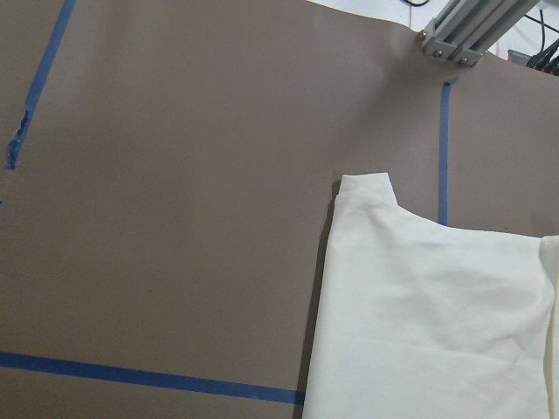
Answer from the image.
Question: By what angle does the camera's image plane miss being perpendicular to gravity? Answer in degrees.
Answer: 21 degrees.

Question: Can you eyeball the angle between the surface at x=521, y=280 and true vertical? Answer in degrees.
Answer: 90 degrees.

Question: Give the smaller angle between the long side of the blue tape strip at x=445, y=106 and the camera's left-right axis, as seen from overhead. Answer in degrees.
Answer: 80 degrees.

